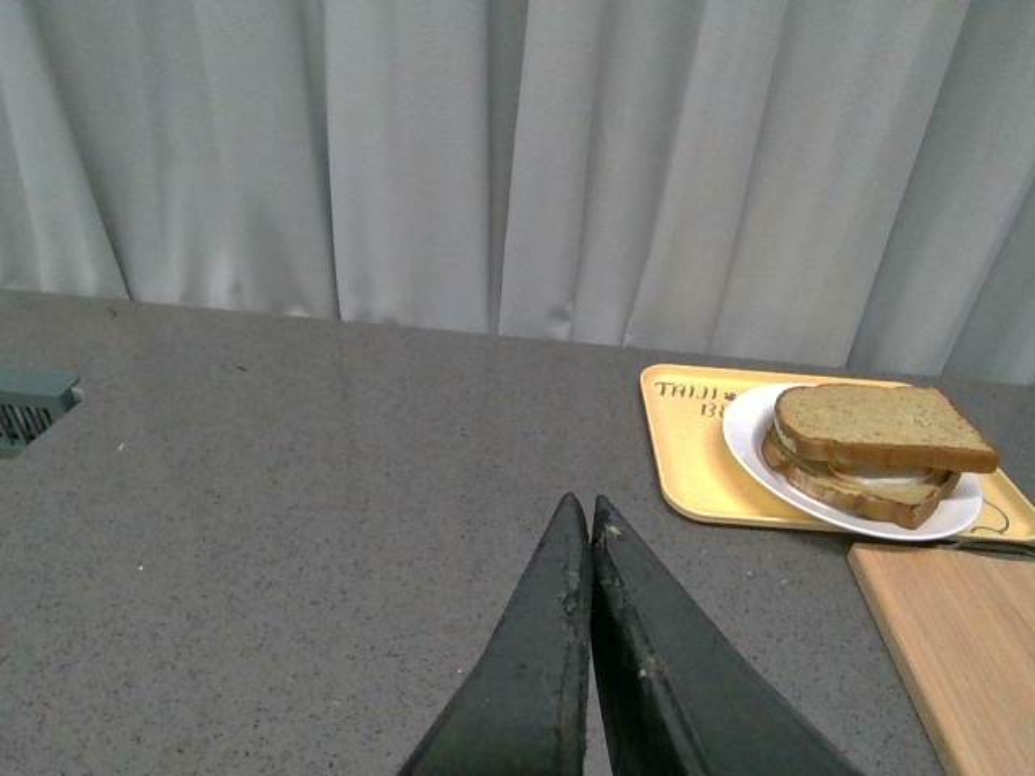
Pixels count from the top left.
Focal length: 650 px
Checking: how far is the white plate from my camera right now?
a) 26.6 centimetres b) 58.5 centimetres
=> b
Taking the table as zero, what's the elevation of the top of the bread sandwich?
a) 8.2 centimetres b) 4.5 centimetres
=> a
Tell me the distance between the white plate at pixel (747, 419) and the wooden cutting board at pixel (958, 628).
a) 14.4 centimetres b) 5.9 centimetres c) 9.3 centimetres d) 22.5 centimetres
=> d
